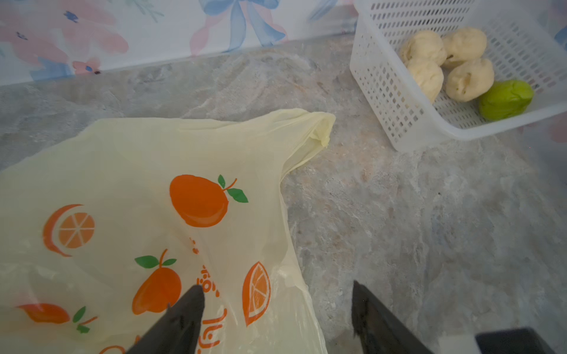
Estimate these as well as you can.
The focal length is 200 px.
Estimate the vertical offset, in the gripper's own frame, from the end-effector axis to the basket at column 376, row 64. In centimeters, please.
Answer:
up 10 cm
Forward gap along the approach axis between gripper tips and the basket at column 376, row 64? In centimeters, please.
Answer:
about 28 cm
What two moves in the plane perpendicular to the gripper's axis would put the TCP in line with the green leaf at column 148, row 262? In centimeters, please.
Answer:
left 14 cm and down 8 cm
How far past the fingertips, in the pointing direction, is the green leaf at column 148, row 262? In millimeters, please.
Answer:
about 87 mm
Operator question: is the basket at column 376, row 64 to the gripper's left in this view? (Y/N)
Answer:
N
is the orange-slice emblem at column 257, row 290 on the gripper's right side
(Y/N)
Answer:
N
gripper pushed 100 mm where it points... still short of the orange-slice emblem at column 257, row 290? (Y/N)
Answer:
N
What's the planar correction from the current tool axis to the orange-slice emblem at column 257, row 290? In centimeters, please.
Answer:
left 2 cm and down 11 cm
